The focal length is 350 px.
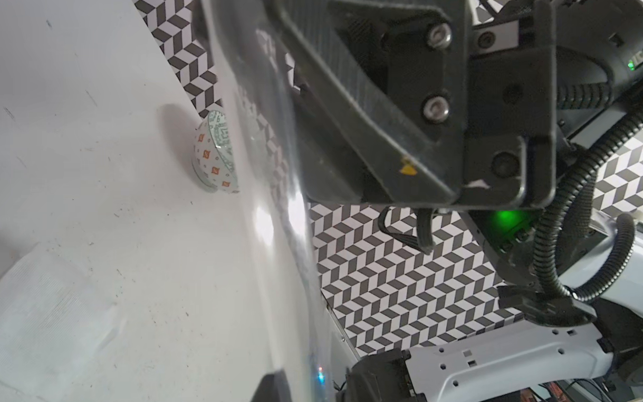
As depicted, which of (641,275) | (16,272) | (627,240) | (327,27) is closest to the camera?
(327,27)

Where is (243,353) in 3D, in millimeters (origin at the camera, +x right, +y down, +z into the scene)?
(-89, 160, 401)

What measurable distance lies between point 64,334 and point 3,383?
3.2 centimetres

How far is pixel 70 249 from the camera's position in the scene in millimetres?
248

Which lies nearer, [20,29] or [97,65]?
[20,29]

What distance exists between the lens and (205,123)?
18.19 inches

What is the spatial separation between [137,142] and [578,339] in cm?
47.6

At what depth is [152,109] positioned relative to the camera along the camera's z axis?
435 millimetres

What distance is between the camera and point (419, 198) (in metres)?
0.105

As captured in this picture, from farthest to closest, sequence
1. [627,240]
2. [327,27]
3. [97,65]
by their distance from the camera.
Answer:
1. [97,65]
2. [627,240]
3. [327,27]

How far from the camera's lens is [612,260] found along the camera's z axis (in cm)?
25.7

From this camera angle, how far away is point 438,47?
0.337 ft

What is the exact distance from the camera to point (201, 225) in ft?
1.410

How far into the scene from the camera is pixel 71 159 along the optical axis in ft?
0.917

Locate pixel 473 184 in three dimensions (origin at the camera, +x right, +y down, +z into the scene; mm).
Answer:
(45, -5, 110)

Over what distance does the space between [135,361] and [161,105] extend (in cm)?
31.3

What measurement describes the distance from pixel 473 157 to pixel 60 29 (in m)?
0.409

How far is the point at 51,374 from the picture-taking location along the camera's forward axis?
0.196 metres

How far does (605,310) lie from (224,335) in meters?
0.363

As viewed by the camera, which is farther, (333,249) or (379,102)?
(333,249)

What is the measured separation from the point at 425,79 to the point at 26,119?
0.301m

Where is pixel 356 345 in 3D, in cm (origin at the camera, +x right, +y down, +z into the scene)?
(6.8, 27.6, 75.7)

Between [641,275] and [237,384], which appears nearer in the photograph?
[641,275]
